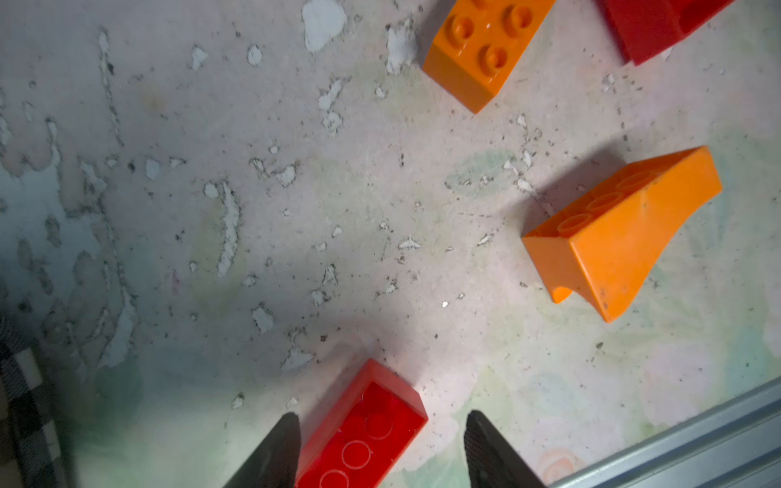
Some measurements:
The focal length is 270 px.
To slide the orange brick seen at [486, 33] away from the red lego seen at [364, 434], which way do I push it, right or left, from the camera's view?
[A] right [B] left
[A]
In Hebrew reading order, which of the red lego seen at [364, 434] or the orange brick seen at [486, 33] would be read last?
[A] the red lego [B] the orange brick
[A]
